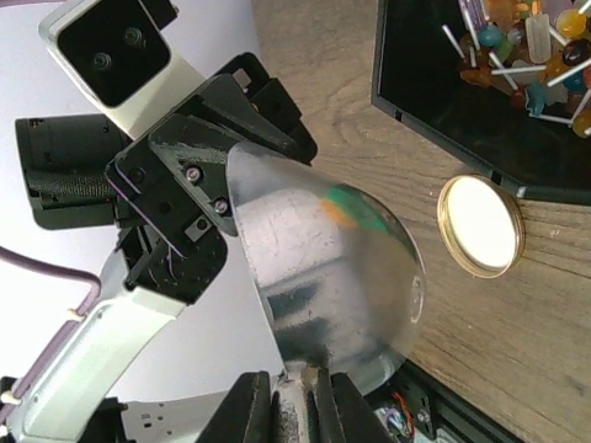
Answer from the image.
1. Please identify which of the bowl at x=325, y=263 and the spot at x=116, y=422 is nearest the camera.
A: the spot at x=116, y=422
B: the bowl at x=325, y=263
B
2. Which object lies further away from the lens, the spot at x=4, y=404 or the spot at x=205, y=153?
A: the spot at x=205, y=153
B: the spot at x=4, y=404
B
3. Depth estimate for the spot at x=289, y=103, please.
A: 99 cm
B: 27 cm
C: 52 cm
B
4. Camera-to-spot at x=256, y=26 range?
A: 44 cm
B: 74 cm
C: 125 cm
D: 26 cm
B
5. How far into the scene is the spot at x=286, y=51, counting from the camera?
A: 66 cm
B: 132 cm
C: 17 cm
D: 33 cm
A
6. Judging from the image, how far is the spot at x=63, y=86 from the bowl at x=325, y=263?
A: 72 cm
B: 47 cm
A
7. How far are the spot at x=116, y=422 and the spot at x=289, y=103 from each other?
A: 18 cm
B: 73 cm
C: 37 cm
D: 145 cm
C
